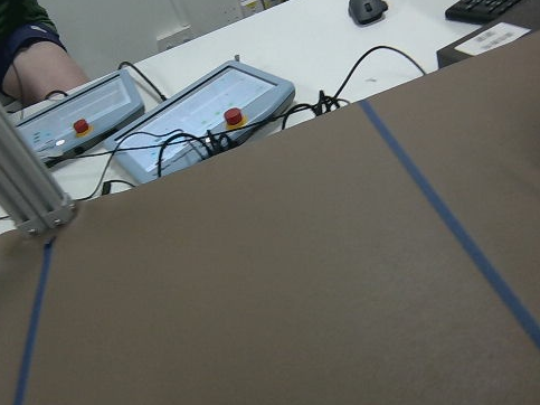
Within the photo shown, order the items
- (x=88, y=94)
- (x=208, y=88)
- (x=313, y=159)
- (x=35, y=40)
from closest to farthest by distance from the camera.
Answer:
1. (x=313, y=159)
2. (x=208, y=88)
3. (x=88, y=94)
4. (x=35, y=40)

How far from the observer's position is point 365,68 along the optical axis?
0.867 metres

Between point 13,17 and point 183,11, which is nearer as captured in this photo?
point 13,17

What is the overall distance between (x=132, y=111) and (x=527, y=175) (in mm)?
715

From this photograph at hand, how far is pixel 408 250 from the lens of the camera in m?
0.429

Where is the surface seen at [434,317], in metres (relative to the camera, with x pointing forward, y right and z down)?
(0.379, 0.116, 0.081)

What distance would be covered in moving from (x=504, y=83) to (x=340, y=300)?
0.310 m

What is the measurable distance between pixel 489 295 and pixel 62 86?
1.197m

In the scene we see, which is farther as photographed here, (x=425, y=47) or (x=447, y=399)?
(x=425, y=47)

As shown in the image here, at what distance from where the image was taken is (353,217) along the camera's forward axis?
476mm

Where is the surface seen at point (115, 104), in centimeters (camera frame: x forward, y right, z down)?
(100.8, -30.8, -19.5)

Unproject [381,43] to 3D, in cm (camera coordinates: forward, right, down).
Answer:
(91.5, 19.7, -28.1)

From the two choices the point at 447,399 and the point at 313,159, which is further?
the point at 313,159

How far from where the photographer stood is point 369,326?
38.9 cm

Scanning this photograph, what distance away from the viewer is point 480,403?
0.328 metres

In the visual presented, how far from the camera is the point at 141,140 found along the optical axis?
86.0cm

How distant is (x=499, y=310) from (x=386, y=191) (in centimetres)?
15.4

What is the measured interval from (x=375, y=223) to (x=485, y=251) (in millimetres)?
93

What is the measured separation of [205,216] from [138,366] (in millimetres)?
171

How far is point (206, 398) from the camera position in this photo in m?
0.385

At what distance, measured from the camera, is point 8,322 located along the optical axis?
51.2 centimetres

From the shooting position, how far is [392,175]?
501 mm

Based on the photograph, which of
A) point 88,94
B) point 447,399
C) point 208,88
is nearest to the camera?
point 447,399
